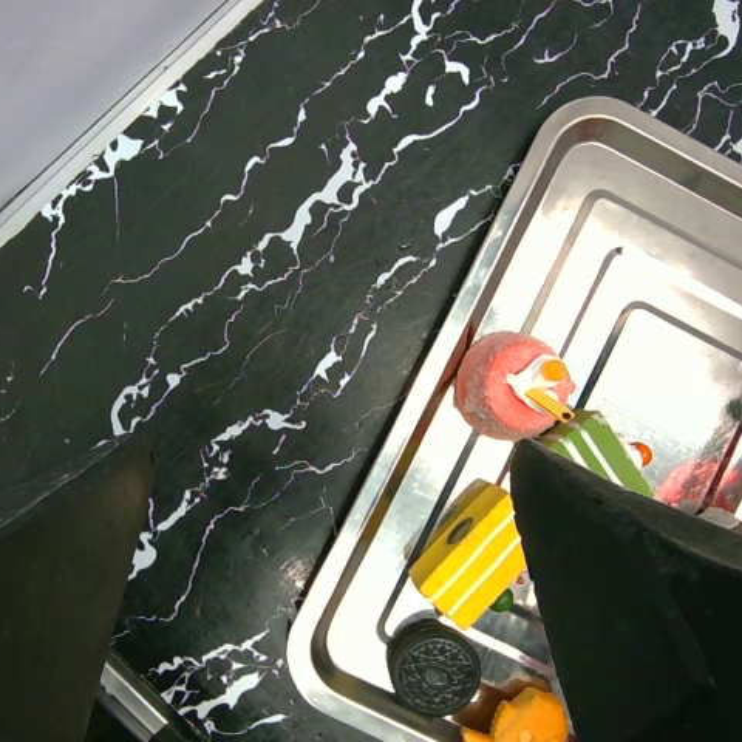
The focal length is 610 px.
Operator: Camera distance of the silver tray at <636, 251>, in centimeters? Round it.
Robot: Around 32 cm.
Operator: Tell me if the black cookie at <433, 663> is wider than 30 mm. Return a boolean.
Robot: True
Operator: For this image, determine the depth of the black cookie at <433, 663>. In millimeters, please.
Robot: Around 299 mm.
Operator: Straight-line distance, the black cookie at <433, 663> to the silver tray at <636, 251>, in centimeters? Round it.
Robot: Around 24 cm.
